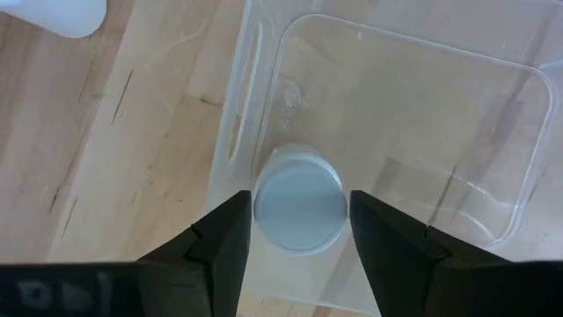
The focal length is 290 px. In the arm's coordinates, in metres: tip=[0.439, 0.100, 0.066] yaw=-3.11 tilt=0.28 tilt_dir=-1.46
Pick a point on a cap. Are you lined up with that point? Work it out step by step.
Cap: at (299, 210)
Going straight down, the gripper lands at: (306, 207)
Gap right in the image ≈ -0.004 m
Gap up in the image ≈ 0.003 m
Image right, in the arm's axes = (cos(yaw), sin(yaw)) = (cos(-3.11), sin(-3.11)) = (-1.000, -0.032)
Image up, in the arm's axes = (-sin(yaw), cos(yaw)) = (0.032, -1.000)
Move = gap right · image right + gap up · image up = -0.004 · (-1.000, -0.032) + 0.003 · (0.032, -1.000) = (0.004, -0.003) m
New position = tip + move = (0.439, 0.100) + (0.004, -0.003) = (0.443, 0.097) m
Distance to move = √(0.004² + (-0.003)²) = 0.005 m
Lined up (within 0.02 m)? 0.005 < 0.02, so yes
